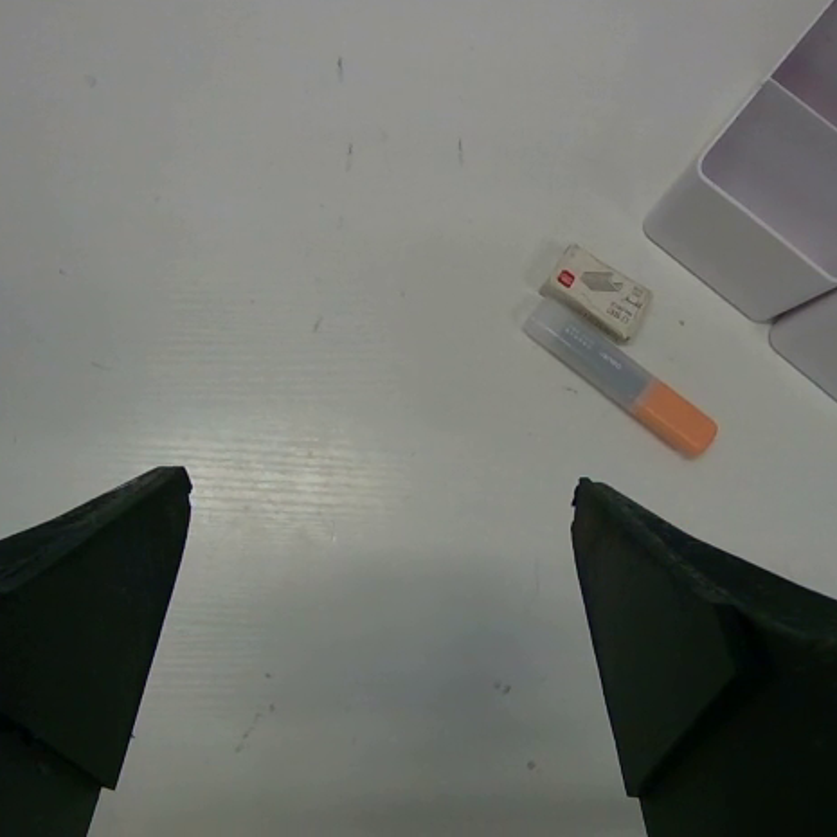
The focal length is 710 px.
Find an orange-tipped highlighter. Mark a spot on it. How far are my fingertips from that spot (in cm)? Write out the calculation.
Where the fingertips would meet: at (376, 490), depth ≈ 14.9 cm
Orange-tipped highlighter: at (555, 328), depth ≈ 38.1 cm
Ahead = object depth − fingertip depth = 38.1 − 14.9 = 23.2 cm
Right of the fingertips ≈ 8.7 cm
Down from the fingertips ≈ -6.1 cm
Straight-line distance = √(ahead² + right² + down²) = √(23.2² + 8.7² + (-6.1)²) = 25.5 cm
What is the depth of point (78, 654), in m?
0.10
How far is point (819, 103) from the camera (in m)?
0.37
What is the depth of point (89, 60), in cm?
40.1
